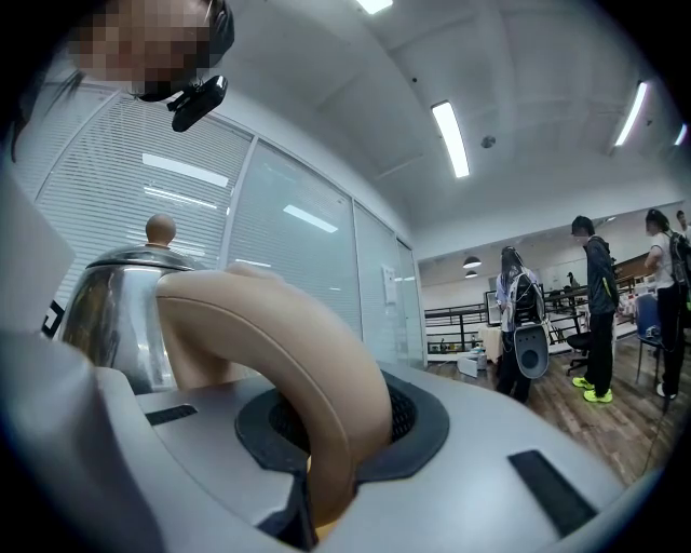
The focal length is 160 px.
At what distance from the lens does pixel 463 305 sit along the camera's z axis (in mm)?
4932

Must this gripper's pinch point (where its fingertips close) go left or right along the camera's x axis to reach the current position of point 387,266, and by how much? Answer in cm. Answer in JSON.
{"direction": "right", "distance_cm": 53.4}

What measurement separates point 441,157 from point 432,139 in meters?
0.421

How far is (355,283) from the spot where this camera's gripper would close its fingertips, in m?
1.346

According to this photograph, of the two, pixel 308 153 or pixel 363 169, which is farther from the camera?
pixel 363 169

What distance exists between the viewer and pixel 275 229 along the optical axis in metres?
0.934

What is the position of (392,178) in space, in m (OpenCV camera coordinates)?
(0.917, -1.966, 2.875)

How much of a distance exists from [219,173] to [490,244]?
393.3 centimetres

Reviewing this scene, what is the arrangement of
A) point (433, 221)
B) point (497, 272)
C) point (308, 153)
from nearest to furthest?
1. point (308, 153)
2. point (433, 221)
3. point (497, 272)

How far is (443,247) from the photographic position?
3043 millimetres

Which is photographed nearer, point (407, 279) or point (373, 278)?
point (373, 278)

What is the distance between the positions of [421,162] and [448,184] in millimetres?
905

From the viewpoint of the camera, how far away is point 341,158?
67.60 inches

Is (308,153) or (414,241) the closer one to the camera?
(308,153)

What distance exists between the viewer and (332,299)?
1193mm

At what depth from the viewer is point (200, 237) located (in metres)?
0.601

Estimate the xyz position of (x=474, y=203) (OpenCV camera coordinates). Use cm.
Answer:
(266.4, -154.8, 270.0)

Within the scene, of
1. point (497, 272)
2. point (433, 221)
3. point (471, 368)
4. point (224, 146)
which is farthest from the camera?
point (497, 272)

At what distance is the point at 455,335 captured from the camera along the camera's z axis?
313.2cm

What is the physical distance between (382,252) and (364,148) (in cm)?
183.0

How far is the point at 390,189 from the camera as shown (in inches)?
114.19

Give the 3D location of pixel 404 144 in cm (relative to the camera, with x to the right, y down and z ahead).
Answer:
(95.8, -220.6, 215.9)

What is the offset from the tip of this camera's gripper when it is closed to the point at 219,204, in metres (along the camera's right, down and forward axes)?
(-0.651, -0.436, 0.577)

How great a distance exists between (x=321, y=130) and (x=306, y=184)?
102.9 centimetres

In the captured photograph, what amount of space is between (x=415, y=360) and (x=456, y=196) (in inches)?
134.73

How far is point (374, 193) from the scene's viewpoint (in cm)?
219.4

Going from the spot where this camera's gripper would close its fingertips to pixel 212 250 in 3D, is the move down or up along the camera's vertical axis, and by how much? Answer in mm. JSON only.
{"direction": "up", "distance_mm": 186}
